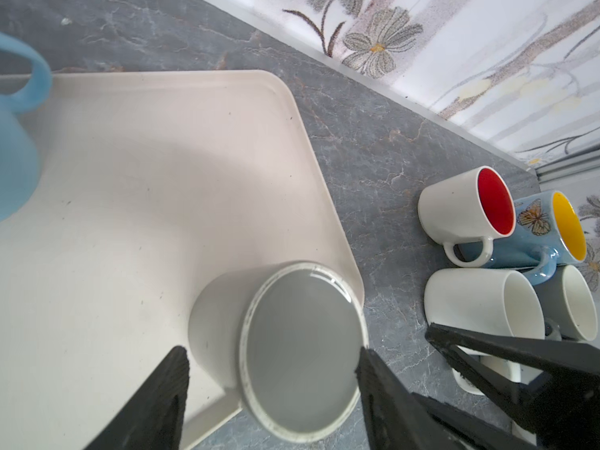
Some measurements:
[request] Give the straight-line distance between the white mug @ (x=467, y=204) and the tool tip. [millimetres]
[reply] 324
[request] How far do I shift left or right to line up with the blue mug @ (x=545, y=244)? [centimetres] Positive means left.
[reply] -32.1
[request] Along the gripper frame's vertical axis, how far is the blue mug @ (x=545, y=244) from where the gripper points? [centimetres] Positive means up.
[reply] -9.0
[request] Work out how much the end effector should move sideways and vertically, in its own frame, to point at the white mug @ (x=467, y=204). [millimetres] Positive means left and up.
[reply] [-231, -52]
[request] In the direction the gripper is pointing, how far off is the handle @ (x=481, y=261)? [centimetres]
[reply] 19.6
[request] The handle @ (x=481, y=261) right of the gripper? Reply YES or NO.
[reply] YES
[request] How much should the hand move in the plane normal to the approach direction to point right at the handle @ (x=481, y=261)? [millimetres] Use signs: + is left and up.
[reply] [-250, -111]
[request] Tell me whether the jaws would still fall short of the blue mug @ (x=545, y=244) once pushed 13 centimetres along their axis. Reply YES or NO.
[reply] YES
